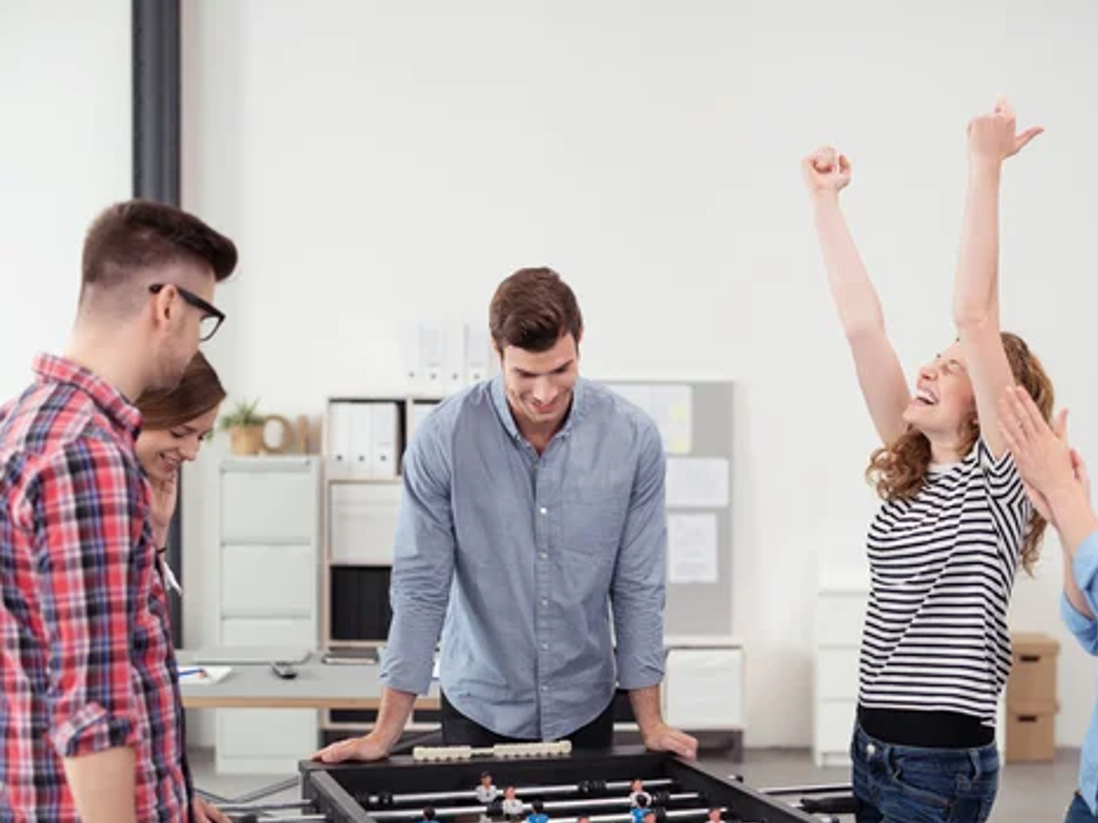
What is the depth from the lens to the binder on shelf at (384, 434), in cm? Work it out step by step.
Edge pixels: (386, 401), (386, 475)
Physical size across the line of sight: about 33.3 cm
Size in pixels = 475 - 401 = 74 px
Focal length: about 1530 px
Distance = focal length * physical size / size in pixels = 1530 * 33.3 / 74 = 688.5 cm
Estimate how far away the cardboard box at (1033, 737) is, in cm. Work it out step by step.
Edge pixels: (1011, 703), (1010, 763)
Physical size across the line of sight: about 27.1 cm
Size in pixels = sqrt((1011 - 1010)^2 + (763 - 703)^2) = 60 px
Distance = focal length * physical size / size in pixels = 1530 * 27.1 / 60 = 691.0 cm
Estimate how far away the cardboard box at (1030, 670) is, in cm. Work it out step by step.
Edge pixels: (1033, 632), (1033, 703)
Physical size across the line of sight: about 32.0 cm
Size in pixels = 703 - 632 = 71 px
Distance = focal length * physical size / size in pixels = 1530 * 32.0 / 71 = 689.6 cm
